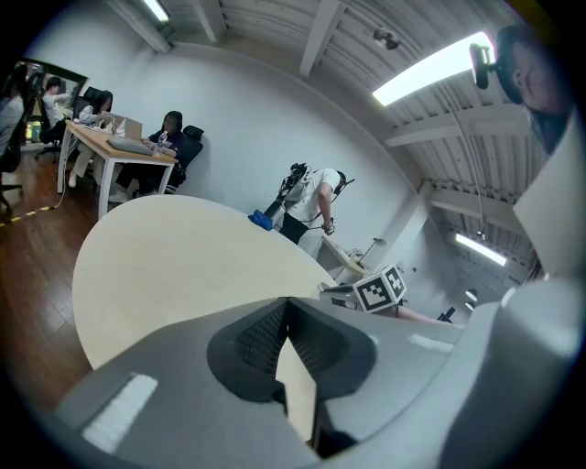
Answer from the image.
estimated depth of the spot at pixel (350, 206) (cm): 204.7
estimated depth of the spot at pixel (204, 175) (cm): 167.5
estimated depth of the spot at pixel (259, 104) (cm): 144.4
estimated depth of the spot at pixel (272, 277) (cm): 45.2
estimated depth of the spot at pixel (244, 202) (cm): 187.8
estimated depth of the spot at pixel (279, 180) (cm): 183.6
